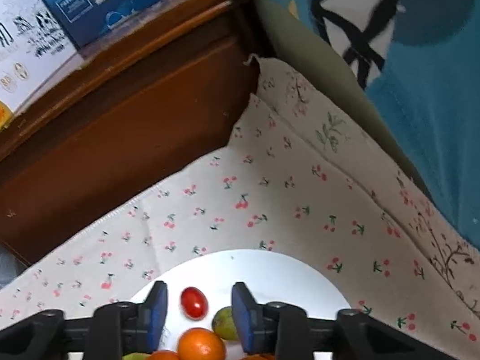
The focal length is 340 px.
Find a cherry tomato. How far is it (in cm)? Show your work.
Location: (193, 303)
Opposite edges: (194, 287), (194, 320)
Apparent size = 320 - 287 = 33 px
Physical size ~ 2.4 cm
Depth = focal length * physical size / apparent size = 340 * 2.4 / 33 = 24.7 cm
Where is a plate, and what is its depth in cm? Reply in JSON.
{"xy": [296, 275], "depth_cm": 21.3}
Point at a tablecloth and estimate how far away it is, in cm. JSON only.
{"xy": [291, 196], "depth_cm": 27.7}
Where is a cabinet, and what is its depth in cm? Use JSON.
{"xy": [129, 97], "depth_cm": 33.7}
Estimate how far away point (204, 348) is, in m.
0.190
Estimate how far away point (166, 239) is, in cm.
32.1
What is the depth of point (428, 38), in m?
0.076
